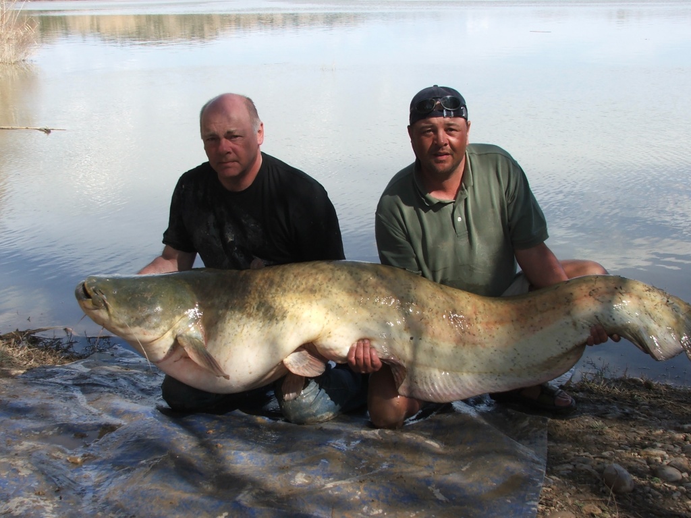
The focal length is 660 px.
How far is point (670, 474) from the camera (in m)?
2.619
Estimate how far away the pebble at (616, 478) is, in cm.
253.1
